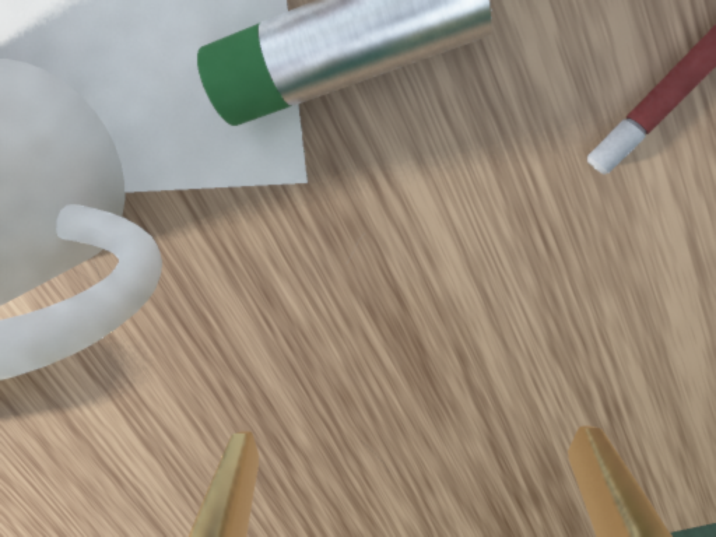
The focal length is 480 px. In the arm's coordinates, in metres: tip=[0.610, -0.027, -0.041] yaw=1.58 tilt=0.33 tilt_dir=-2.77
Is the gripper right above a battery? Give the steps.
Battery: pixel (330, 49)
Spot straight below the gripper: (416, 333)
Offset right in the image ≈ -0.021 m
Offset up in the image ≈ 0.086 m
Image right, in the arm's axes = (cos(yaw), sin(yaw)) = (cos(1.58), sin(1.58)) = (-0.009, 1.000)
Image up, in the arm's axes = (-sin(yaw), cos(yaw)) = (-1.000, -0.009)
Move = offset right × image right + offset up × image up = -0.021 × (-0.009, 1.000) + 0.086 × (-1.000, -0.009) = (-0.086, -0.022) m
Goal = tip + move = (0.610, -0.027) + (-0.086, -0.022) = (0.524, -0.049) m
Distance to move = √((-0.086)² + (-0.022)²) = 0.089 m
Lined up (within 0.02 m)? 0.089 ≥ 0.02, so no
